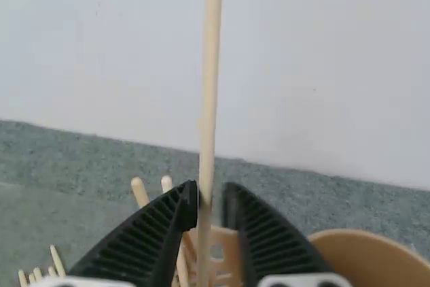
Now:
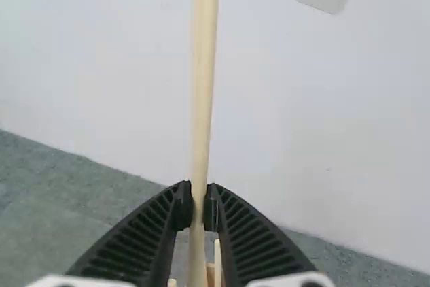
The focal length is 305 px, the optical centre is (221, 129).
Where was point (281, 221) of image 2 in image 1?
[267, 160]
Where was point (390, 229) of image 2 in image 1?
[389, 148]
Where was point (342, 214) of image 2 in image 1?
[335, 140]
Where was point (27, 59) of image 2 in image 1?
out of view
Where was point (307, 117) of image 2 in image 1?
[282, 25]
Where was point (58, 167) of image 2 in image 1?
out of view
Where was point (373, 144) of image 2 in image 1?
[364, 47]
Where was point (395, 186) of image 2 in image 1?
[393, 95]
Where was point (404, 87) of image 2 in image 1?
out of view
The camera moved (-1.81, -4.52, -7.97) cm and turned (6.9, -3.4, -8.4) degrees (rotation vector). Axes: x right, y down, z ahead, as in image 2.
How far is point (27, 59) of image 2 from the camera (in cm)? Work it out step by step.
In image 1: out of view, so can't triangulate
Depth ≈ 50.2 cm
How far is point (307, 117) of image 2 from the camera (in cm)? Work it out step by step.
In image 1: (282, 25)
Lens distortion: small
Without the rotation = (282, 25) rotated by (-6.9, 3.4, 8.4) degrees = (311, 74)
Disparity in y = 74 − 117 = -43 px
Pixels from centre = 74 − 129 = -55 px
Depth = (focal length × move down − pixels from centre × move ahead) / disparity = (305 × (-4.52) − (-55) × (-7.97)) / (-43) = (-1378.6 − 438.35) / (-43) = -1816.95 / (-43) = 42.3 cm
